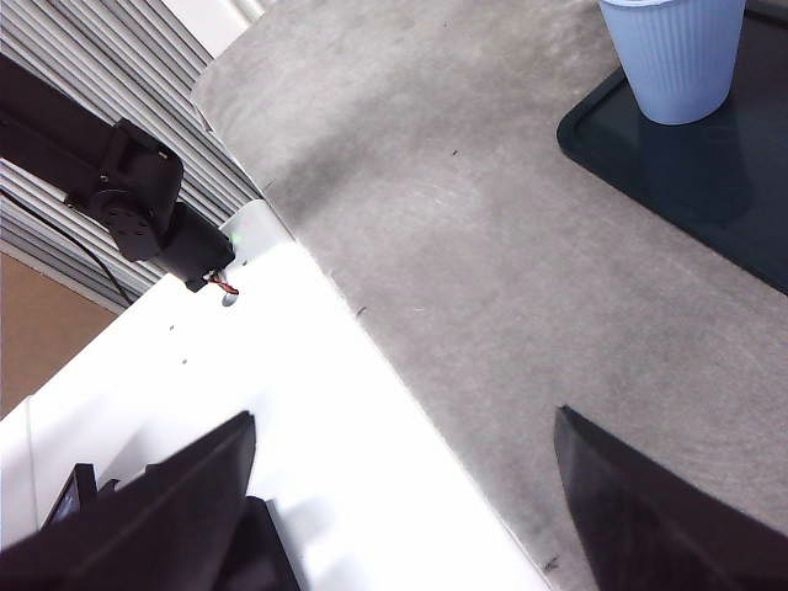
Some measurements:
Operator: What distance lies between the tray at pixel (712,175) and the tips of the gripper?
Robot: Around 307mm.
